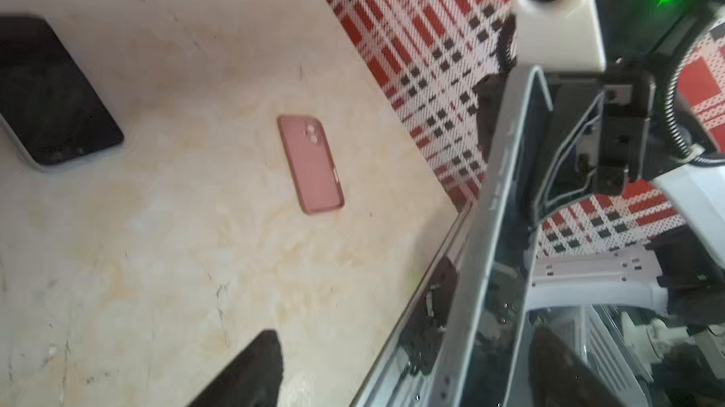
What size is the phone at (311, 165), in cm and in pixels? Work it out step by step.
Actual size ≈ 15.3 cm
Endpoints: (297, 115), (325, 210)
Size in pixels = √((325 - 297)² + (210 - 115)²) = 99 px
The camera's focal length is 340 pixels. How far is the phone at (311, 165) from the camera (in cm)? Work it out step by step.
Distance from the camera = focal length · actual size / size in pixels = 340 · 15.3 / 99 = 52.5 cm
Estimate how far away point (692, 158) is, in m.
0.270
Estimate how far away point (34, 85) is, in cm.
31.6
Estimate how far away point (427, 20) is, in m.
0.732
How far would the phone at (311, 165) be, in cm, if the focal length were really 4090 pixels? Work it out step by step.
Distance from the camera = focal length · actual size / size in pixels = 4090 · 15.3 / 99 = 632.1 cm
